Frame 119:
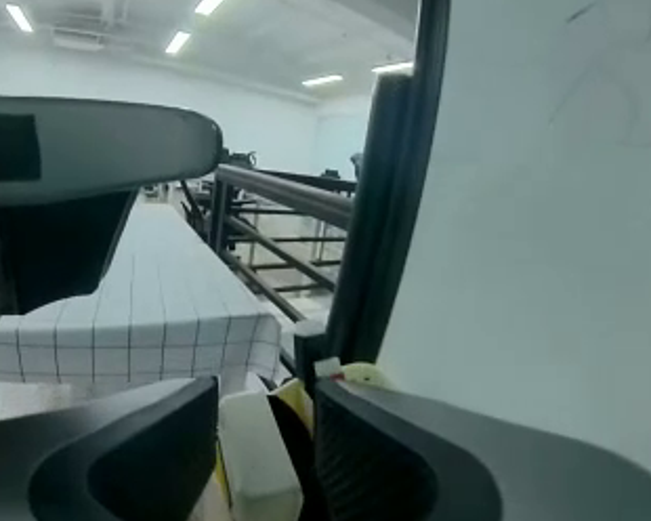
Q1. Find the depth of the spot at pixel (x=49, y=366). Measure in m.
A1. Looks like 0.45 metres.

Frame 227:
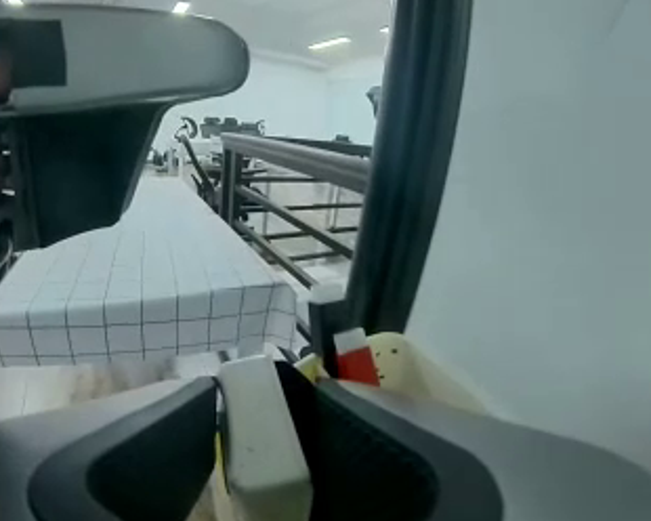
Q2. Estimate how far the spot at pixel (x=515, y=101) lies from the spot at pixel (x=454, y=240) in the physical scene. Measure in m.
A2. Best guess: 0.06 metres.

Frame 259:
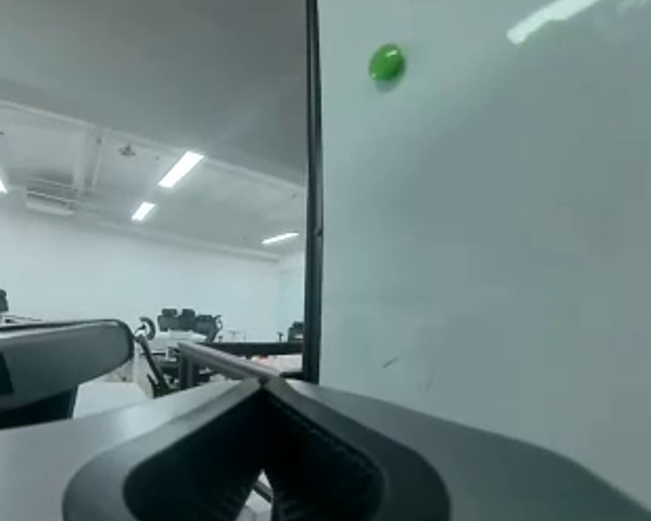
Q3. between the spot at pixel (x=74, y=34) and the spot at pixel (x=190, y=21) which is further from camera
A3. The more distant is the spot at pixel (x=190, y=21).

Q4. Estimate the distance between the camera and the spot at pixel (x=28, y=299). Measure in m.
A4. Close to 3.64 metres.

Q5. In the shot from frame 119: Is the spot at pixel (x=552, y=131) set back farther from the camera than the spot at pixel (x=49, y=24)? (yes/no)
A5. no

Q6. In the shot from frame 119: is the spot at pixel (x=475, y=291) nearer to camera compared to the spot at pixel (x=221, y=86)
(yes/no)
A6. yes

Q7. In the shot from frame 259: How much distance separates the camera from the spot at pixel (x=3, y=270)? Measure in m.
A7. The depth is 3.42 metres.

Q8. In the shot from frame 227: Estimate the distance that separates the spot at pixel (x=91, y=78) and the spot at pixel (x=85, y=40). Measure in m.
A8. Around 0.01 metres, point to point.

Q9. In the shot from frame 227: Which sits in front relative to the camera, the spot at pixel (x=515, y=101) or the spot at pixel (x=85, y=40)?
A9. That would be the spot at pixel (x=85, y=40).

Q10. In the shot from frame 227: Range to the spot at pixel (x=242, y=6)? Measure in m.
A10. The camera is 3.62 metres from the spot at pixel (x=242, y=6).

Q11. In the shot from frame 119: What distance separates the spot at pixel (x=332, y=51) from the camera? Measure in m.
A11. Approximately 4.35 metres.

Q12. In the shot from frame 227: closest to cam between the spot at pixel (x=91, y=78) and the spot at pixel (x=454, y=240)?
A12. It's the spot at pixel (x=91, y=78).

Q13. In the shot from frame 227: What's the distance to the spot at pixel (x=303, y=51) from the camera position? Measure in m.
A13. Maybe 4.17 metres.

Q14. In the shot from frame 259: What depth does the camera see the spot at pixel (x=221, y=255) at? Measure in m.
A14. Roughly 5.39 metres.

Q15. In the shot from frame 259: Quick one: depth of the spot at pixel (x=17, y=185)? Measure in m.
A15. 3.62 metres or so.

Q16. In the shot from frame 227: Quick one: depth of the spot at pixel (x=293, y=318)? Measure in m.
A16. The spot at pixel (x=293, y=318) sits about 0.76 metres away.

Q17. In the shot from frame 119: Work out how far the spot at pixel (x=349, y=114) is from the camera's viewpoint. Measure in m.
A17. Looks like 4.72 metres.

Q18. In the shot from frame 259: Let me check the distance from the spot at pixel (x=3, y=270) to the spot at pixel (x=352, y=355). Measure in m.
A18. About 5.85 metres apart.

